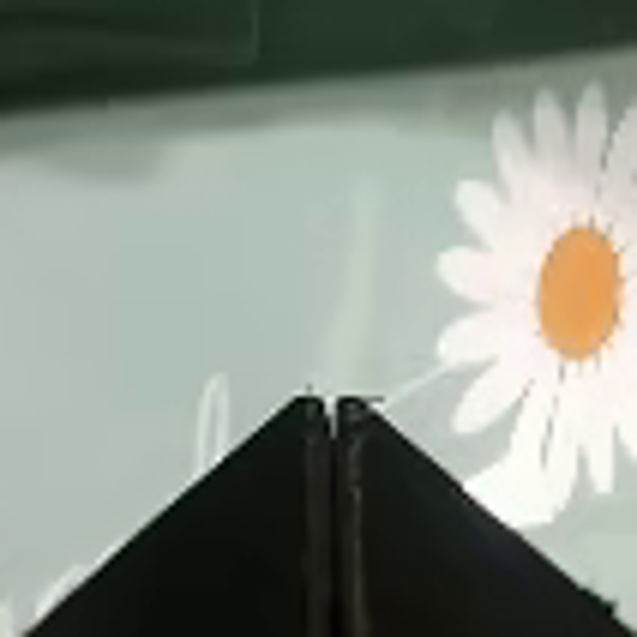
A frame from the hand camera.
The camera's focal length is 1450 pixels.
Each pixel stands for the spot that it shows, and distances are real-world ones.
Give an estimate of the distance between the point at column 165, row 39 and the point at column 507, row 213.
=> roughly 0.124 metres
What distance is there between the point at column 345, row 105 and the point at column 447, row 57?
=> approx 0.040 metres
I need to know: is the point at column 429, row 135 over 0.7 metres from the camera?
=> no
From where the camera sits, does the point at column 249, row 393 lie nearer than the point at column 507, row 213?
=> yes
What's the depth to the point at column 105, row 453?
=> Around 0.325 metres.
